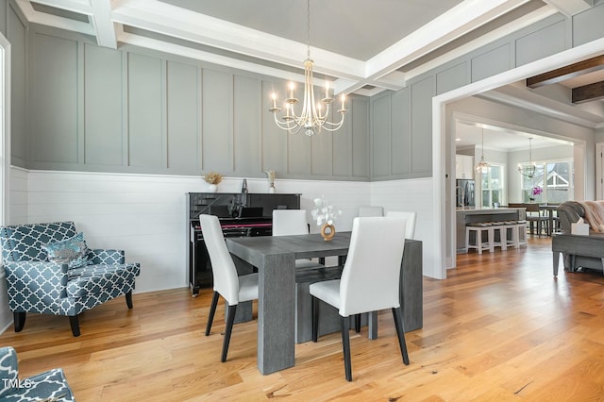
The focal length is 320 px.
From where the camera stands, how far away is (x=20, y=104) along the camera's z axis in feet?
9.94

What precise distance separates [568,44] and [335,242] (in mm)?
2923

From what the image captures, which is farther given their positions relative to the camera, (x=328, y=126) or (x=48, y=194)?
(x=328, y=126)

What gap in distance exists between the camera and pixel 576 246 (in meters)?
4.30

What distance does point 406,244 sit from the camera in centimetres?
261

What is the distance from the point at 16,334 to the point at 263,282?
7.22ft

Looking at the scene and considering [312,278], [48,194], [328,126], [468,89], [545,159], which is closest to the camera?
[312,278]

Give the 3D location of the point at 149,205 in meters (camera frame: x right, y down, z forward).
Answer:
(-1.82, 0.05, 3.78)

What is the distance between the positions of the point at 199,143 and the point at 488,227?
5638 mm

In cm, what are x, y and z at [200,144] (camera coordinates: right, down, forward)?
(-131, -72, 407)

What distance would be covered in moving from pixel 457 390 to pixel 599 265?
397 cm

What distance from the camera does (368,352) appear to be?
2254 mm

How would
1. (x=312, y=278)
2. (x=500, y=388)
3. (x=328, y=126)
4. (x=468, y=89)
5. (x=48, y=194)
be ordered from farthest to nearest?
(x=328, y=126), (x=468, y=89), (x=48, y=194), (x=312, y=278), (x=500, y=388)

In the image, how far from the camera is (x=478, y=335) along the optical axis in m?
2.50

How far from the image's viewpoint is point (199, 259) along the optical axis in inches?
144

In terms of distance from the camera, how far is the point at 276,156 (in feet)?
15.2

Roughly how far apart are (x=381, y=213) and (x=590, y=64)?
11.4 ft

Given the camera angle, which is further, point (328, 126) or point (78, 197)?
point (328, 126)

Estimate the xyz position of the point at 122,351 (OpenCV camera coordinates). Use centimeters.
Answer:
(-129, 108, 227)

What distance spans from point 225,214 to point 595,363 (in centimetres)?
354

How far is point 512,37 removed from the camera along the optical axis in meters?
3.45

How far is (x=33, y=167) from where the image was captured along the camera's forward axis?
10.6 ft

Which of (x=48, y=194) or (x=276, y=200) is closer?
(x=48, y=194)
